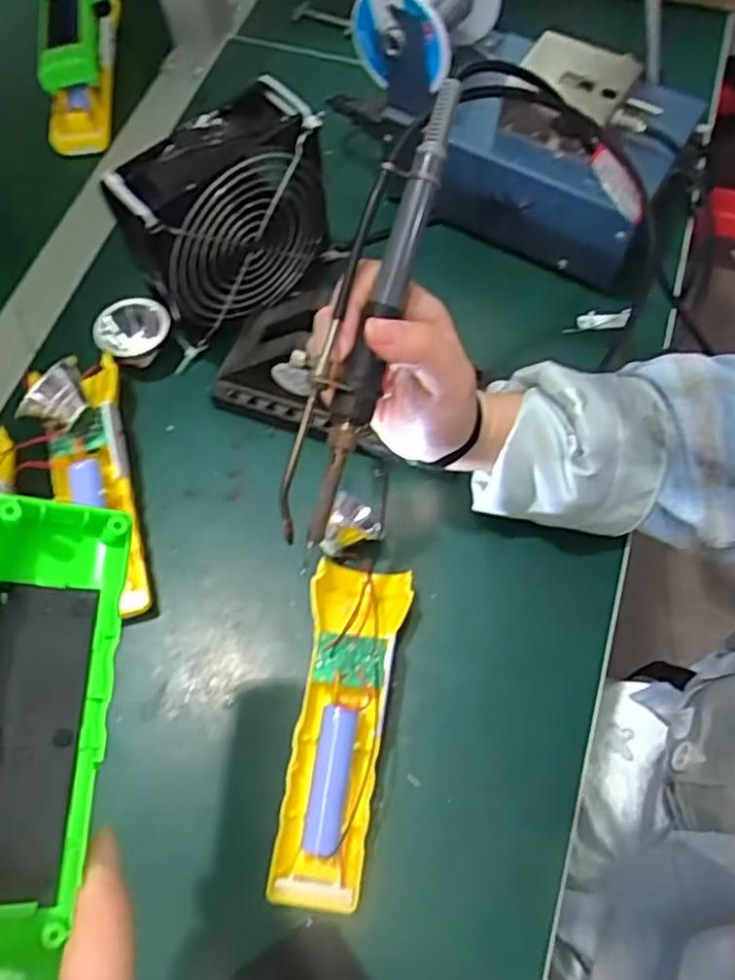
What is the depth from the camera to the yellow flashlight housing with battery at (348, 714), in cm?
36.1
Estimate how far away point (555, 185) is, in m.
0.419
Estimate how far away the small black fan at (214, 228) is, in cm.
42.9
